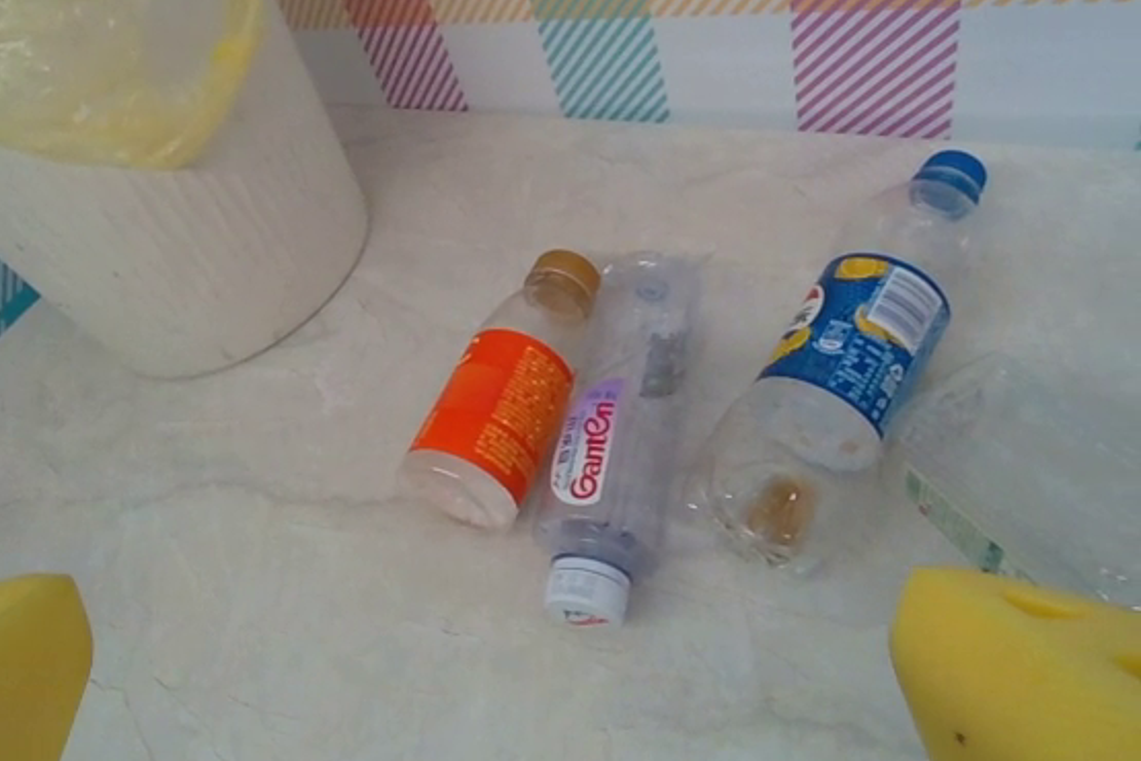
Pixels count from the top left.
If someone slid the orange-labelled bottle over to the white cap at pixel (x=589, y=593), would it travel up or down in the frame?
down
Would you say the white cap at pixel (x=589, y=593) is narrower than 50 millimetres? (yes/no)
yes
